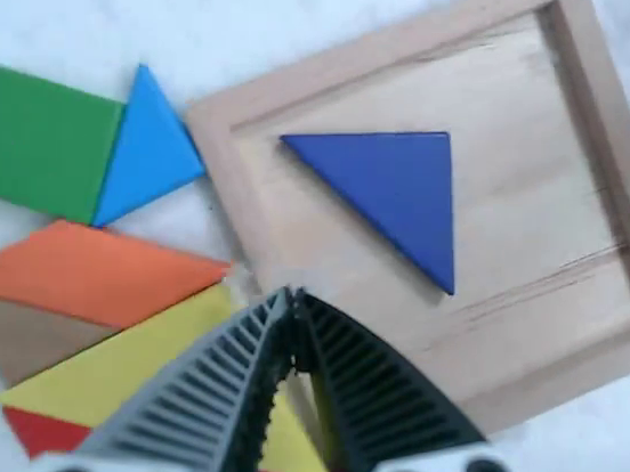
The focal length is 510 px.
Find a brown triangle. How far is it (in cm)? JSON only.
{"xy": [14, 333], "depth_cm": 14.3}
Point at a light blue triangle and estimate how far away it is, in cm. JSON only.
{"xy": [151, 151], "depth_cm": 14.1}
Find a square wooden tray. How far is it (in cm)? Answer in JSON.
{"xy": [390, 48], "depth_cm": 15.2}
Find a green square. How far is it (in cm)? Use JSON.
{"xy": [38, 139], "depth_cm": 13.9}
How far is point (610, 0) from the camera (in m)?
0.159
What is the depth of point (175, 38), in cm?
14.9
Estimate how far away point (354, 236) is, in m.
0.155
